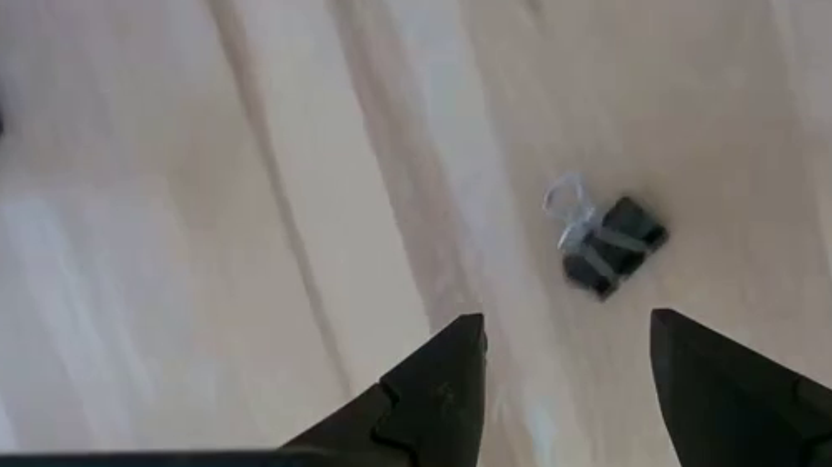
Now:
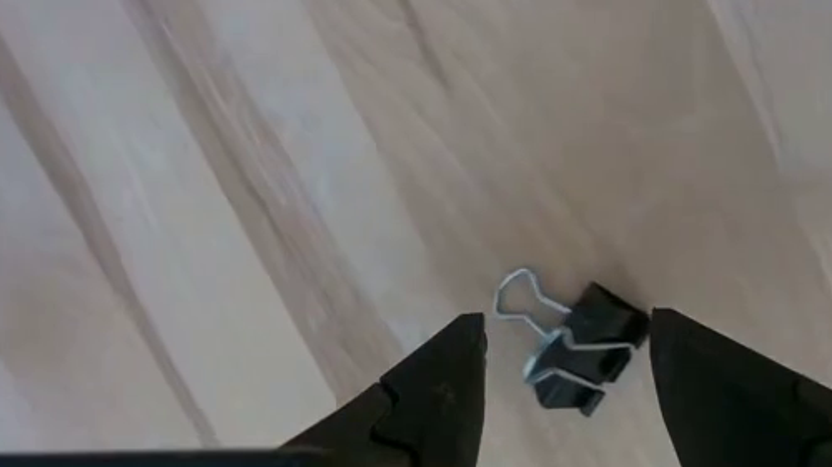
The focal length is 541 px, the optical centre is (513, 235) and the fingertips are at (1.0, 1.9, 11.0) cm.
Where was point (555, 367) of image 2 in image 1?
[586, 245]
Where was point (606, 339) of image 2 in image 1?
[629, 237]
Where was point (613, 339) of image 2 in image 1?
[635, 238]
